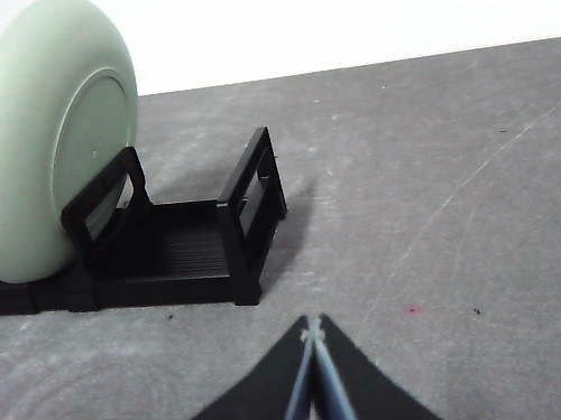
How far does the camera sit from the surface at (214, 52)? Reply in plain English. The distance from the camera to the surface at (214, 52) is 79.8cm.
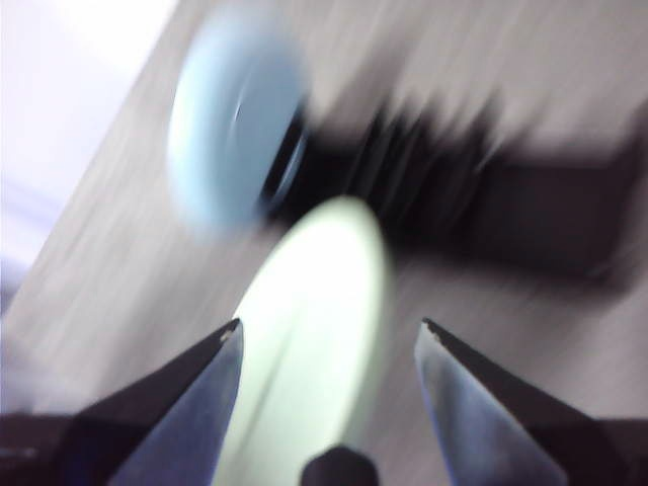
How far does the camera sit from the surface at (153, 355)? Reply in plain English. The distance from the camera to the surface at (153, 355) is 55.1cm.
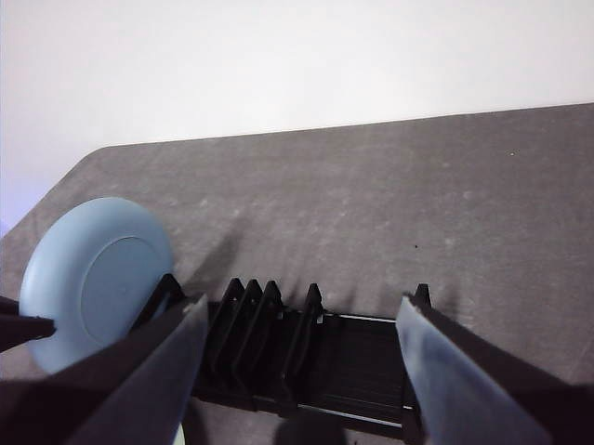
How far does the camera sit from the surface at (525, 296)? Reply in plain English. The distance from the camera to the surface at (525, 296) is 43.5cm.
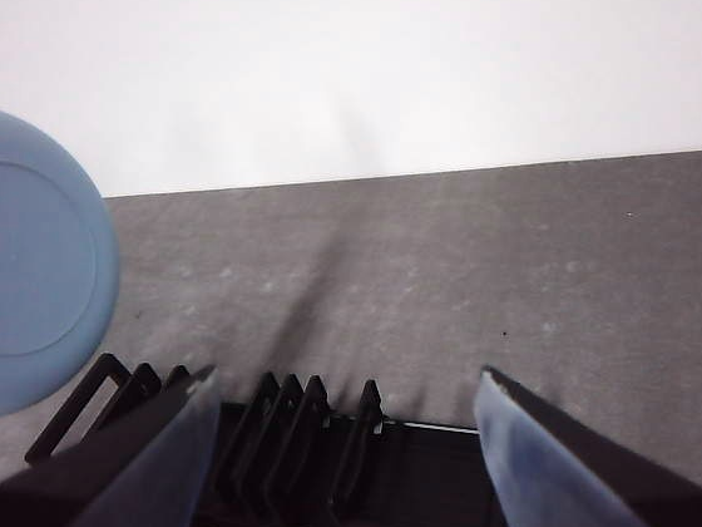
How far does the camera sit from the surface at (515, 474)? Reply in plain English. The distance from the camera to the surface at (515, 474) is 10.8cm.
